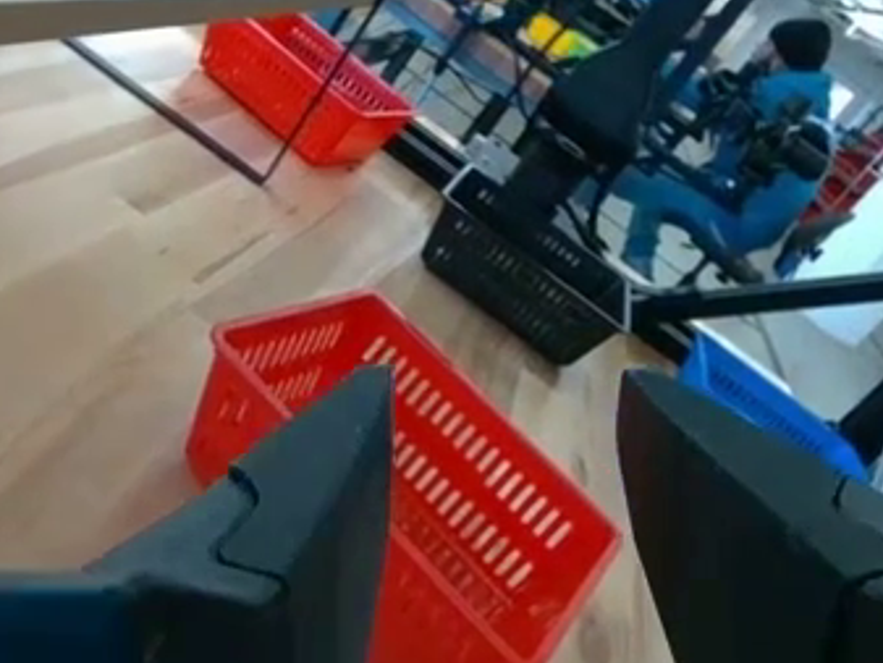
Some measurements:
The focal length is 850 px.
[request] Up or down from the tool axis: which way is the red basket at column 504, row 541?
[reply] Down
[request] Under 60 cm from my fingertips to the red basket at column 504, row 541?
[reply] Yes
